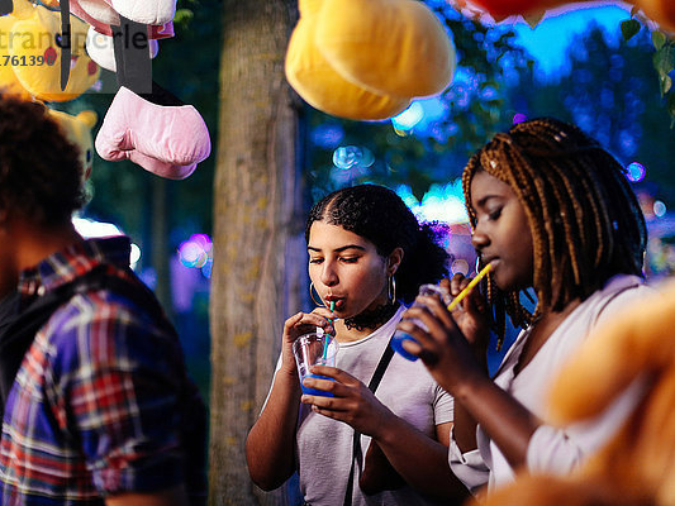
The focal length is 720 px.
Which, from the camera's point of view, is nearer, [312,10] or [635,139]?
[312,10]

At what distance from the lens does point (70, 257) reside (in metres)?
1.49

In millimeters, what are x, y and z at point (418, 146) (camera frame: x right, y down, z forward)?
(683, -902, 6063)

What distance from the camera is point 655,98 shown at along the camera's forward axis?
25138mm

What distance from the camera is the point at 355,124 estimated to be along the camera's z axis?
23.9 ft

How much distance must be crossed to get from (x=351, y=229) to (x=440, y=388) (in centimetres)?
63

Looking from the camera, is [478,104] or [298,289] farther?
[478,104]

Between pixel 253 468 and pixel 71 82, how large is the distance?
1.73 meters

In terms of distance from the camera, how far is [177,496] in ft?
4.44

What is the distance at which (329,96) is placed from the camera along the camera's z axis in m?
1.73

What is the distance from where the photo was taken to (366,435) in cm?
228

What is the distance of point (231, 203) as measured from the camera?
3985mm

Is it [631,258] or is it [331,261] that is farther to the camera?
[331,261]

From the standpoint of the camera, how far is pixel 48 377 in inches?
53.3

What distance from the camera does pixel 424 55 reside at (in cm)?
166

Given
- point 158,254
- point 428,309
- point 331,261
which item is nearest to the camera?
point 428,309

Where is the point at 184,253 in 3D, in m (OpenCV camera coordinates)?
(-6.95, 0.03, 32.69)

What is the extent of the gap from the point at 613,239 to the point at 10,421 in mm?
1385

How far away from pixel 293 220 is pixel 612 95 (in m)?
25.3

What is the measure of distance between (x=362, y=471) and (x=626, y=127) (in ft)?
86.0

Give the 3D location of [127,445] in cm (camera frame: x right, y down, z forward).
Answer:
(-38, 35, 130)

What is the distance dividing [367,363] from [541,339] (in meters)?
0.84

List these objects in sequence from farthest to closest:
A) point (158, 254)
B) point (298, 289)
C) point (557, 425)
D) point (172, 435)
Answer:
point (158, 254) > point (298, 289) > point (172, 435) > point (557, 425)
